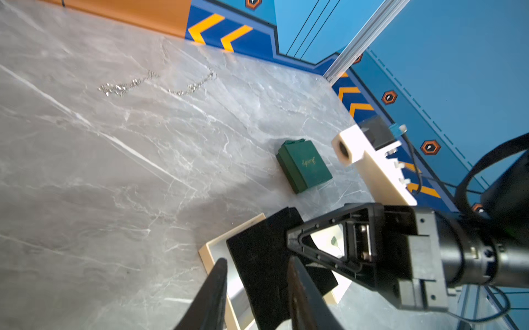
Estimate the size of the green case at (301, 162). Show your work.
Real span ≈ 9.1 cm
Edges: (290, 140), (314, 186)
Apparent span = √((314 - 290)² + (186 - 140)²) = 52 px
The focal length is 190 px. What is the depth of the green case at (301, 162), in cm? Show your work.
Distance from the camera = focal length · real span / apparent span = 190 · 9.1 / 52 = 33.2 cm
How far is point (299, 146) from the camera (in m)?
0.36
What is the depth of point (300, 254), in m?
0.18
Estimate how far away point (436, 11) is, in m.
0.53
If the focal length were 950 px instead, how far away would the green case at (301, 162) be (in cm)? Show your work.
Distance from the camera = focal length · real span / apparent span = 950 · 9.1 / 52 = 166.2 cm
